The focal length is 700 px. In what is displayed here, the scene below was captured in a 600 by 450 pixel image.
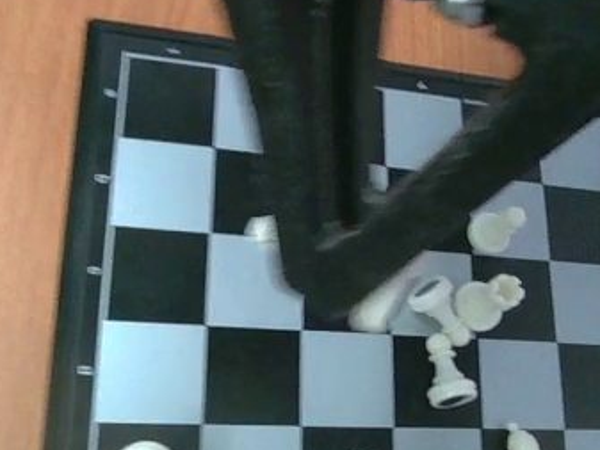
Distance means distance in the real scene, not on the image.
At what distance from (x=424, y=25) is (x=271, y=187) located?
21.0 centimetres

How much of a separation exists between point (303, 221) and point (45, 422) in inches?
5.14

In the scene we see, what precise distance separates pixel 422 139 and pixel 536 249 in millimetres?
60

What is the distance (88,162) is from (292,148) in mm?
142

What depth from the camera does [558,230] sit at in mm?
266

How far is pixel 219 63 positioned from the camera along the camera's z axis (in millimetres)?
259

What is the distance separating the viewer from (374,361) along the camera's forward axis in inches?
9.17

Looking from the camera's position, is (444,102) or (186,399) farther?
(444,102)

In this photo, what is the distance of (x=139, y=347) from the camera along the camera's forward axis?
219 millimetres

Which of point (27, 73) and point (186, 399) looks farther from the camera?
point (27, 73)

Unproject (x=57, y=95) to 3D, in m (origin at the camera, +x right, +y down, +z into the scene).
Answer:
(-0.087, -0.046, 0.259)

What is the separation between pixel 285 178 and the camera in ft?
0.382

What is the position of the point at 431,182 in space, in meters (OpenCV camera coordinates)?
(0.019, -0.006, 0.101)

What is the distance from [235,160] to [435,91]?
0.086 metres

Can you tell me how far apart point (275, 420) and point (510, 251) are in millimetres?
109

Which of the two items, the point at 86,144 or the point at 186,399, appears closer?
the point at 186,399

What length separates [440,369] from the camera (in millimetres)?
229

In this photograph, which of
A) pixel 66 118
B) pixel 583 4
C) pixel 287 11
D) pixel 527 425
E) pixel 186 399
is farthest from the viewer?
pixel 66 118

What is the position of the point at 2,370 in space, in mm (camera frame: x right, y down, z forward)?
(-95, 47, 224)

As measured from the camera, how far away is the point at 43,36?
266 millimetres

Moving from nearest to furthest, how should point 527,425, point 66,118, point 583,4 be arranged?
point 583,4
point 527,425
point 66,118

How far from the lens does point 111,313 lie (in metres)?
0.221

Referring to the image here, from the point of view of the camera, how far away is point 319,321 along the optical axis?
0.767ft
